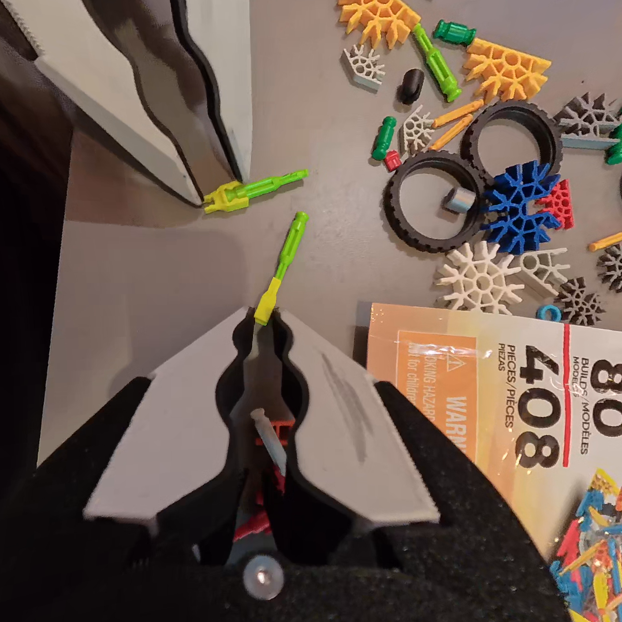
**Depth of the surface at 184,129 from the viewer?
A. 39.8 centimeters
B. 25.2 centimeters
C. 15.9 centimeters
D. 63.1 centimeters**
C.

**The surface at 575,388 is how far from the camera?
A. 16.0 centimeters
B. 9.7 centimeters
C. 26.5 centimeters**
A.

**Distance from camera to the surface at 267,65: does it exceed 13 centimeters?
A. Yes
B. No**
A.

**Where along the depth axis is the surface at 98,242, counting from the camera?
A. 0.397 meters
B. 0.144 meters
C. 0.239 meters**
B.

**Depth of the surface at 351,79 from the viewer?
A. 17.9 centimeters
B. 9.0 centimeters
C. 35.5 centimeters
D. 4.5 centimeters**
A.

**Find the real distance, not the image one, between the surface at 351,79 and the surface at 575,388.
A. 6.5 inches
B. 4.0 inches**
A.

